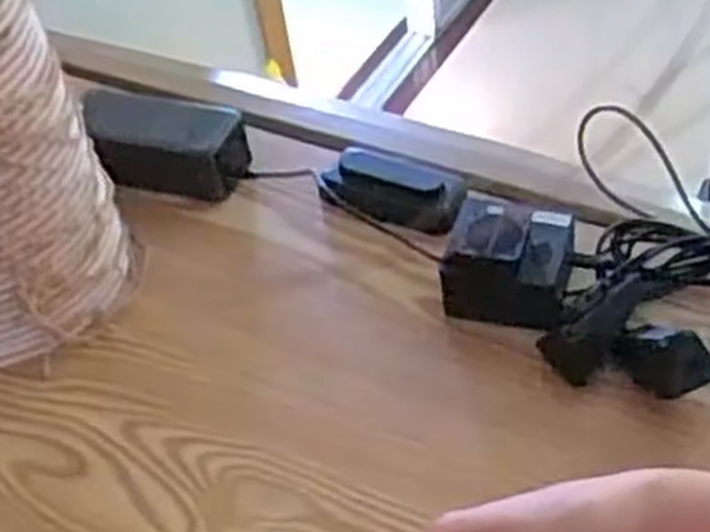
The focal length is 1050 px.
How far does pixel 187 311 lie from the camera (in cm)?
73.4

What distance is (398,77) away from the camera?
7.434 feet

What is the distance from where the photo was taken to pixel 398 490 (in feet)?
2.00

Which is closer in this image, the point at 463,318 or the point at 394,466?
the point at 394,466

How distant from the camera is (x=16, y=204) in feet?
2.12

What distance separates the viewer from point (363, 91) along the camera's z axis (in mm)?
2300

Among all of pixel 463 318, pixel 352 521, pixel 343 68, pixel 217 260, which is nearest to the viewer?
pixel 352 521

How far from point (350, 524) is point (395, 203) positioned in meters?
0.25

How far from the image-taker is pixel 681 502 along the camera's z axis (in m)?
0.43

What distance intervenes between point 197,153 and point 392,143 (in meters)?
0.15

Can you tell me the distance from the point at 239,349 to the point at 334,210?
12.7cm

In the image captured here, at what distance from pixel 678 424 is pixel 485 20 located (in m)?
2.29

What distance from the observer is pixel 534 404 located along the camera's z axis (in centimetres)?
63.0

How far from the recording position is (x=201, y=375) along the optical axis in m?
0.69

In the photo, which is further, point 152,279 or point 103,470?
point 152,279

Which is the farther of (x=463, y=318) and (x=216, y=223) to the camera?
(x=216, y=223)

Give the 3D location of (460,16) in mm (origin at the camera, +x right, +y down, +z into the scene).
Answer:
(256, -607, 2541)

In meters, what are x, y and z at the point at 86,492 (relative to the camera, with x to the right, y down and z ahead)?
(-0.155, 0.132, 0.640)

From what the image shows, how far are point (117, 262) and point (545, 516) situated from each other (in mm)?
423

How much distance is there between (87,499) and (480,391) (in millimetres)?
238

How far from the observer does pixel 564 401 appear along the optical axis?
2.057ft

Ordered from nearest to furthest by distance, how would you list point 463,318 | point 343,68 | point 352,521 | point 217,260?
point 352,521 < point 463,318 < point 217,260 < point 343,68

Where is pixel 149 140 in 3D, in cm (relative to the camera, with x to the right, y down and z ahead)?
(-14.7, -9.1, 79.3)
